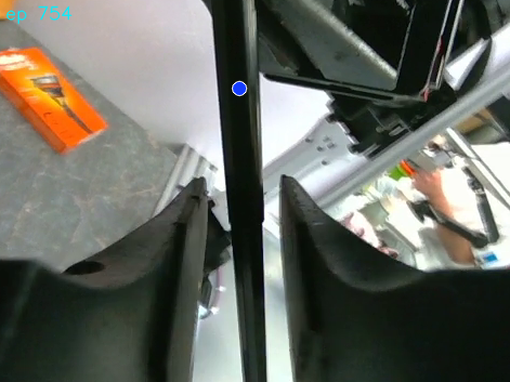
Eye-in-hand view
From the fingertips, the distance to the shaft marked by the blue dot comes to 6.1 cm.
